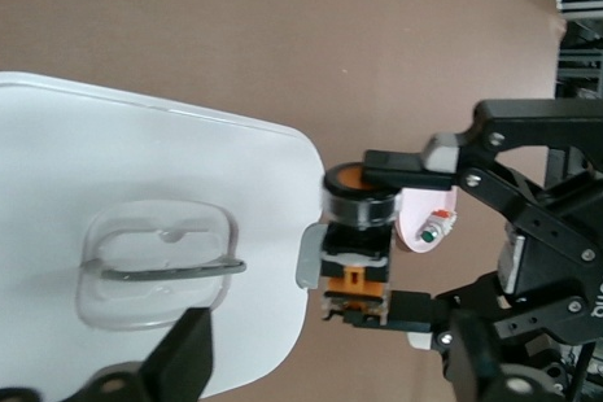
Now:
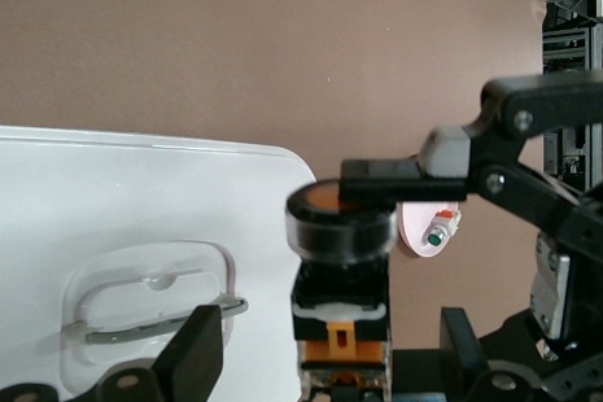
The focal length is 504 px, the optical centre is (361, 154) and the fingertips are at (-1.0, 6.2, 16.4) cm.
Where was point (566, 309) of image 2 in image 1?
[519, 273]
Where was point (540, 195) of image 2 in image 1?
[504, 191]
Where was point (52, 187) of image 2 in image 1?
[85, 137]
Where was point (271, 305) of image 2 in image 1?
[267, 268]
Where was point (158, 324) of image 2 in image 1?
[166, 271]
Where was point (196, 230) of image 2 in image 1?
[208, 193]
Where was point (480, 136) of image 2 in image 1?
[466, 145]
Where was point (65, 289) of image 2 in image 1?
[87, 230]
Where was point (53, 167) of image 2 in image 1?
[88, 120]
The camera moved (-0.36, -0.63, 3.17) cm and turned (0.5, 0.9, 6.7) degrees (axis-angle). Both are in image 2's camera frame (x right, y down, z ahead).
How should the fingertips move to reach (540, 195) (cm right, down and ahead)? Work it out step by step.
Same point in image 1: (504, 191)
Lens distortion: small
Corrected for the turn = (504, 191) rotated by (-0.5, -0.9, -6.7) degrees = (499, 179)
Shift in x = 499 − 540 = -41 px
Pixels from centre = 499 − 361 = 138 px
Depth = (focal length × move right − pixels from centre × move ahead) ÷ shift = (504 × (-0.36) − 138 × 3.17) ÷ (-41) = (-181.44 − 437.46) ÷ (-41) = -618.9 ÷ (-41) = 15.1 cm
Right of the camera = (x − centre x) × depth ÷ focal length = (540 − 361) × 15.1 ÷ 504 = 5.4 cm
Down from the camera = (y − centre y) × depth ÷ focal length = (195 − 154) × 15.1 ÷ 504 = 1.2 cm
Offset = (right, down, depth) − fingertips = (5.4, 1.2, 15.1) − (-1.0, 6.2, 16.4) = (6.4, -5.0, -1.3) cm
Would the fingertips close on that exact spot? no
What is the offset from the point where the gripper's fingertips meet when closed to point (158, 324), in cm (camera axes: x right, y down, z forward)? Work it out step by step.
Same point in image 1: (166, 271)
Lens distortion: small
Corrected for the turn = (166, 271) rotated by (-0.5, -0.9, -6.7) degrees = (172, 299)
Shift in y = 299 − 324 = -25 px
Pixels from centre = 299 − 154 = 145 px
Depth = (focal length × move down − pixels from centre × move ahead) ÷ shift = (504 × (-0.63) − 145 × 3.17) ÷ (-25) = (-317.52 − 459.65) ÷ (-25) = -777.17 ÷ (-25) = 31.1 cm
Right of the camera = (x − centre x) × depth ÷ focal length = (158 − 361) × 31.1 ÷ 504 = -12.5 cm
Down from the camera = (y − centre y) × depth ÷ focal length = (324 − 154) × 31.1 ÷ 504 = 10.5 cm
Offset = (right, down, depth) − fingertips = (-12.5, 10.5, 31.1) − (-1.0, 6.2, 16.4) = (-11.5, 4.3, 14.7) cm
Would the fingertips close on that exact spot? no
